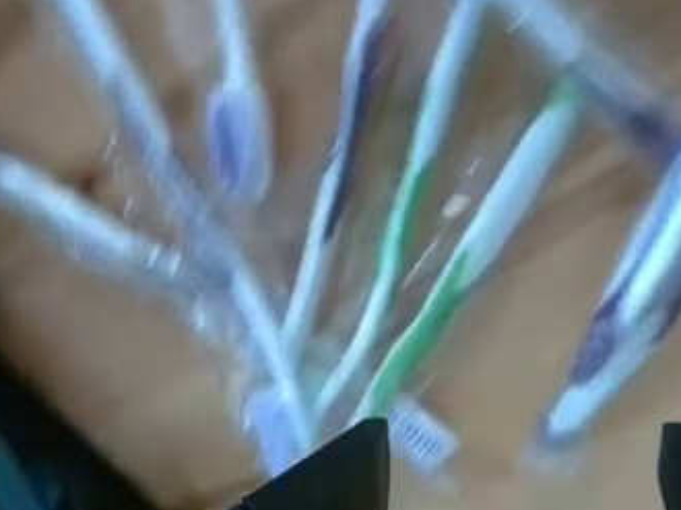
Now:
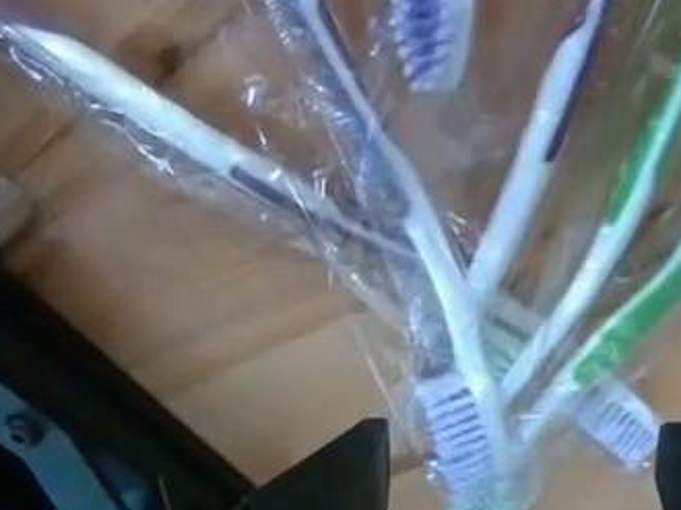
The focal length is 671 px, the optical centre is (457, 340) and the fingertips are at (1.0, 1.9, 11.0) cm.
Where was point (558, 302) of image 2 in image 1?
[351, 342]
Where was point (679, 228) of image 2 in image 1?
[424, 289]
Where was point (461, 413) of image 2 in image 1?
[283, 428]
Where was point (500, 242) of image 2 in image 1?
[303, 299]
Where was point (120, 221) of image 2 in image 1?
[54, 292]
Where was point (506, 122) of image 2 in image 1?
[301, 221]
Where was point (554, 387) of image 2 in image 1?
[357, 404]
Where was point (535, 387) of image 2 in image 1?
[343, 405]
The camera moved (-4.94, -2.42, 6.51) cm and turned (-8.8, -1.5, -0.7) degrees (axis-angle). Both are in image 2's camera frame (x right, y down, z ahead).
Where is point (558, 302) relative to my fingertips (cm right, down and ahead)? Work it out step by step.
Same point in image 1: (351, 342)
Lens distortion: small
With the camera's turn undone = (351, 342) rotated by (8.8, 1.5, 0.7) degrees = (368, 237)
Disparity in x = 368 − 558 = -190 px
Pixels from centre = 368 − 457 = -89 px
Depth = (focal length × move right − pixels from centre × move ahead) / disparity = (671 × (-4.94) − (-89) × 6.51) / (-190) = (-3314.74 − (-579.39)) / (-190) = -2735.35 / (-190) = 14.4 cm
Right of the camera = (x − centre x) × depth / focal length = (558 − 457) × 14.4 / 671 = 2.2 cm
Down from the camera = (y − centre y) × depth / focal length = (302 − 340) × 14.4 / 671 = -0.8 cm
From the fingertips = (right, down, depth) − fingertips = (2.2, -0.8, 14.4) − (1.0, 1.9, 11.0) = (1.2, -2.7, 3.4) cm
Between the fingers? no
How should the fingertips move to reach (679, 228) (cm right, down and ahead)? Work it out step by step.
Same point in image 1: (424, 289)
Lens distortion: small
With the camera's turn undone = (424, 289) rotated by (8.8, 1.5, 0.7) degrees = (442, 183)
Disparity in x = 442 − 679 = -237 px
Pixels from centre = 442 − 457 = -15 px
Depth = (focal length × move right − pixels from centre × move ahead) / disparity = (671 × (-4.94) − (-15) × 6.51) / (-237) = (-3314.74 − (-97.65)) / (-237) = -3217.09 / (-237) = 13.6 cm
Right of the camera = (x − centre x) × depth / focal length = (679 − 457) × 13.6 / 671 = 4.5 cm
Down from the camera = (y − centre y) × depth / focal length = (228 − 340) × 13.6 / 671 = -2.3 cm
From the fingertips = (right, down, depth) − fingertips = (4.5, -2.3, 13.6) − (1.0, 1.9, 11.0) = (3.5, -4.2, 2.6) cm
Between the fingers? no
